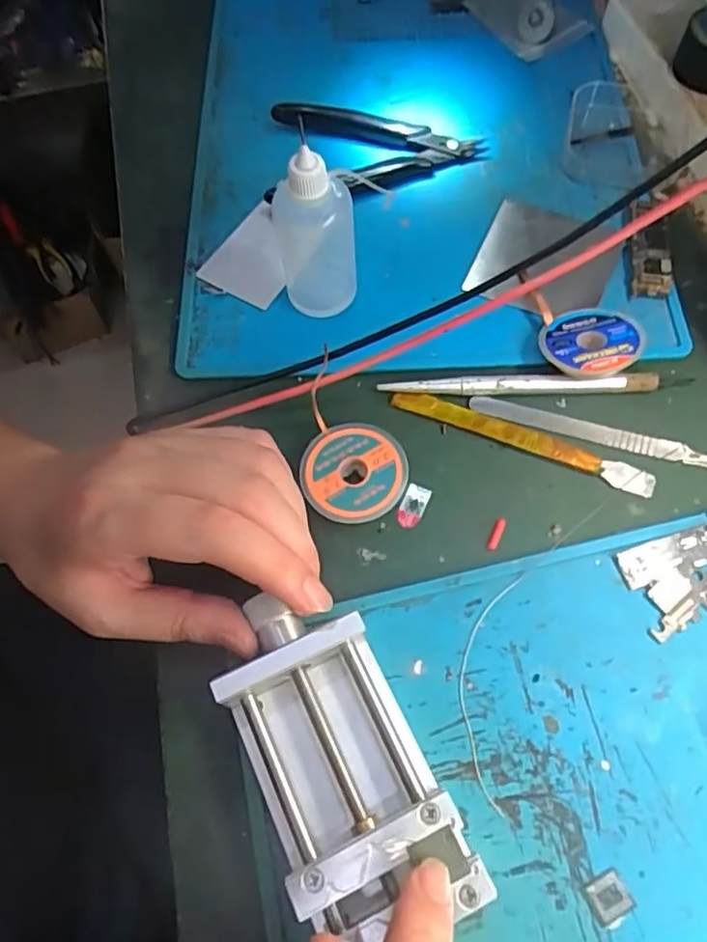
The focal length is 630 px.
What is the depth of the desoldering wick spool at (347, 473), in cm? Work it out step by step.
Edge pixels: (299, 472), (409, 472)
Real size across the line of sight ≈ 4.9 cm
Size in the image = 409 − 299 = 110 px
Depth = focal length × real size ÷ size in the image = 630 × 4.9 ÷ 110 = 28.1 cm
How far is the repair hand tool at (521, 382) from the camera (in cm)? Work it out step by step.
Edge pixels: (377, 388), (663, 382)
Real size across the line of sight ≈ 13.4 cm
Size in the image = √((663 − 377)² + (388 − 382)²) = 286 px
Depth = focal length × real size ÷ size in the image = 630 × 13.4 ÷ 286 = 29.5 cm
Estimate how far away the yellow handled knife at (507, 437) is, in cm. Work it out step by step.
Edge pixels: (398, 394), (655, 488)
Real size across the line of sight ≈ 12.4 cm
Size in the image = √((655 − 398)² + (488 − 394)²) = 274 px
Depth = focal length × real size ÷ size in the image = 630 × 12.4 ÷ 274 = 28.5 cm
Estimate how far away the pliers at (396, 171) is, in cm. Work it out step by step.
Edge pixels: (271, 108), (483, 157)
Real size across the line of sight ≈ 12.3 cm
Size in the image = √((483 − 271)² + (157 − 108)²) = 218 px
Depth = focal length × real size ÷ size in the image = 630 × 12.3 ÷ 218 = 35.5 cm
